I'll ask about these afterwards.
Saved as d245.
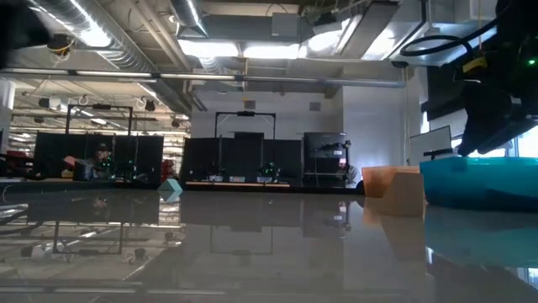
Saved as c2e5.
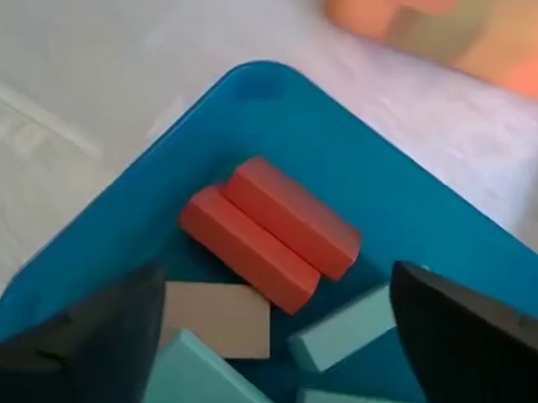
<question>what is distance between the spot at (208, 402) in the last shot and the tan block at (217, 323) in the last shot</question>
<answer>2.9 cm.</answer>
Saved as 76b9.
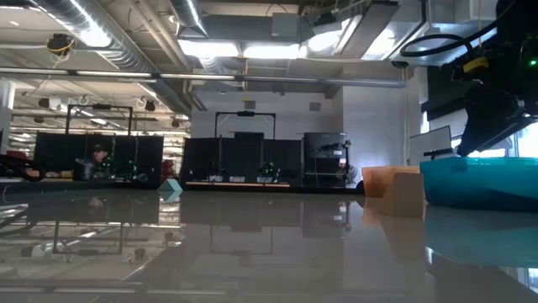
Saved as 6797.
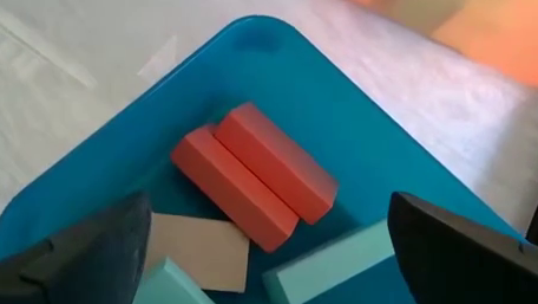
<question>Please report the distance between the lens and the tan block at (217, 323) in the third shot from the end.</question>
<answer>15.9 cm.</answer>
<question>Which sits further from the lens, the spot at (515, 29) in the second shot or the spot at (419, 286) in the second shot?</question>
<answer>The spot at (515, 29) in the second shot.</answer>
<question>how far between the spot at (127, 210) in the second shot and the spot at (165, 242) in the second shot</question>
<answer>4.7 cm.</answer>
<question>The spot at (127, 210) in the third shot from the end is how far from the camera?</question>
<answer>13.9 cm.</answer>
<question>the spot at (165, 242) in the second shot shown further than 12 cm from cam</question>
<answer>Yes.</answer>
